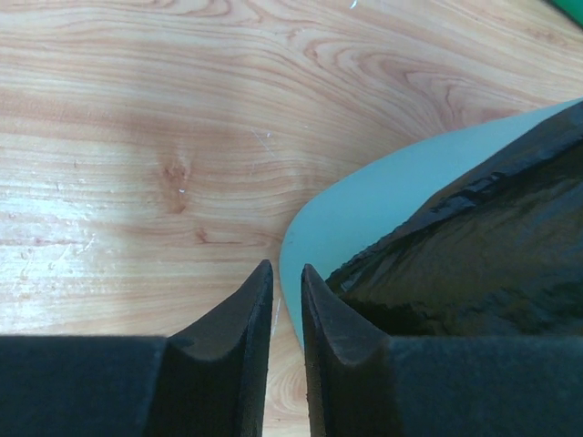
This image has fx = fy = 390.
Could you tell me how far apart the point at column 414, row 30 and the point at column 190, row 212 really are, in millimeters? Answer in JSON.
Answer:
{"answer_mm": 198}
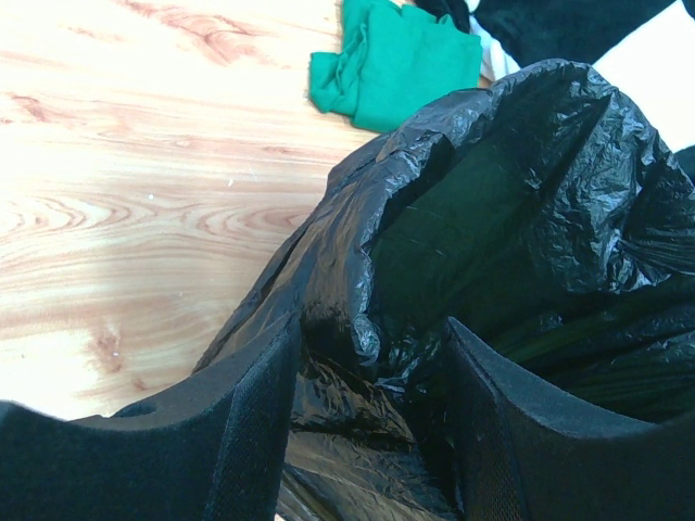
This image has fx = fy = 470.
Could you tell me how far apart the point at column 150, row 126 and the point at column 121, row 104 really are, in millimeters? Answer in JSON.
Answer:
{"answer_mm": 26}
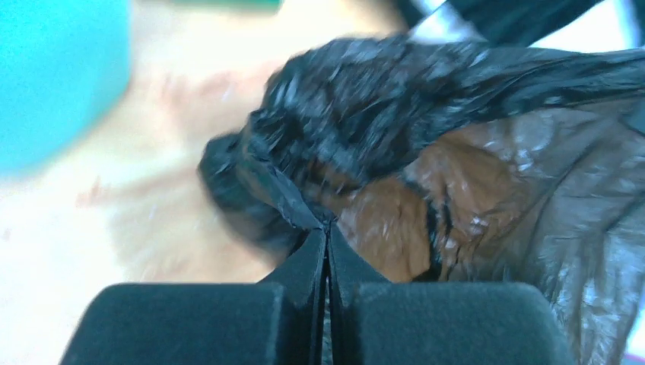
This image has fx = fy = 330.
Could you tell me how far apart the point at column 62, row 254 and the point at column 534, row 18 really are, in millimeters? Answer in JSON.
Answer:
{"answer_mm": 623}
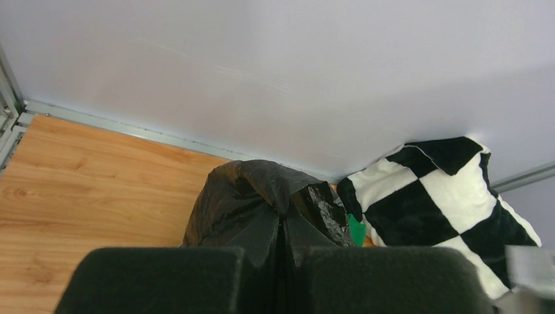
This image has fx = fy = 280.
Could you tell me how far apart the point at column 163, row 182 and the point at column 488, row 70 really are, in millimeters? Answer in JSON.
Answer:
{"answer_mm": 637}
